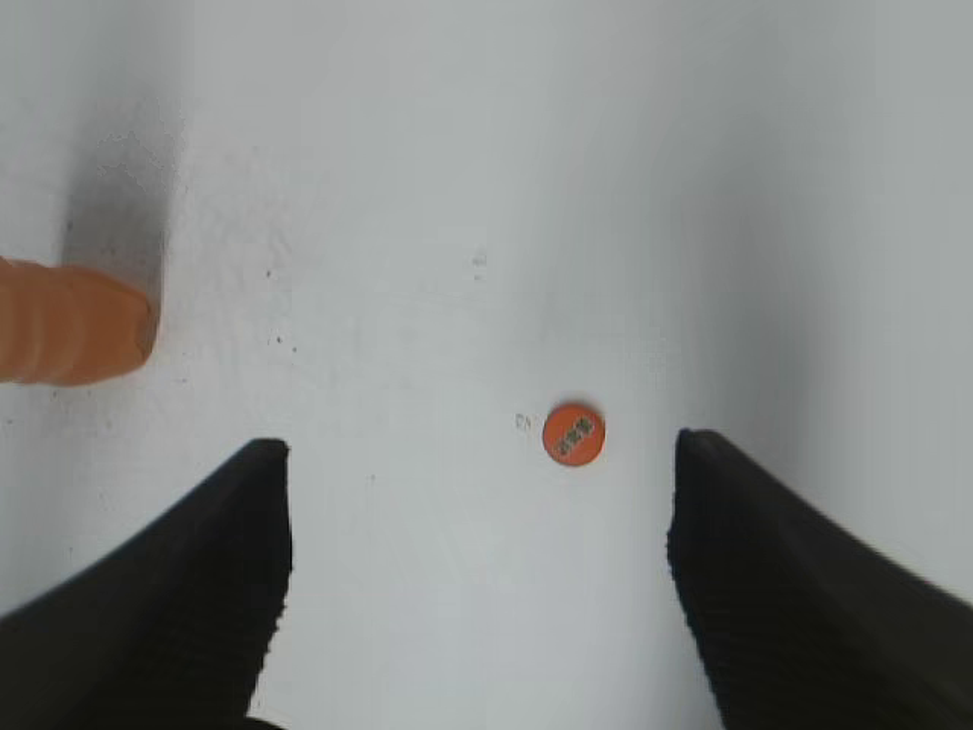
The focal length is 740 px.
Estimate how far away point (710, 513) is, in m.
0.102
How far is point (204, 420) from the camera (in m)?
0.384
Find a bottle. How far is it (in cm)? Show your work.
Pixel: (76, 327)
Endpoints: (76, 266), (76, 384)
Size in pixels = 384 − 266 = 118 px
True size ≈ 5.6 cm
Depth = focal length × true size / size in pixels = 740 × 5.6 / 118 = 35.1 cm
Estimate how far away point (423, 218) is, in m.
0.371
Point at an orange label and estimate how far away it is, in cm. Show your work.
Pixel: (575, 426)
Endpoints: (573, 403), (573, 466)
Size in pixels = 466 − 403 = 63 px
True size ≈ 2.9 cm
Depth = focal length × true size / size in pixels = 740 × 2.9 / 63 = 34.1 cm
